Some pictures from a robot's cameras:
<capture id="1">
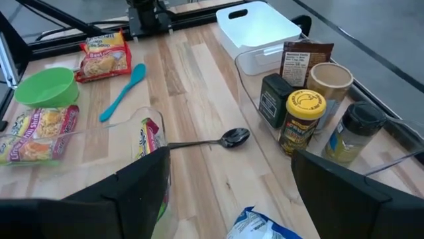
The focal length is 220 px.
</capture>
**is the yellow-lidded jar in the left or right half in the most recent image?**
right

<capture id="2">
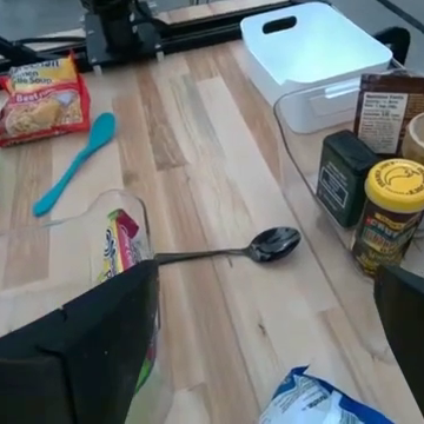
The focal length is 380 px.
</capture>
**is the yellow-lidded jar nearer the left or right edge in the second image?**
right

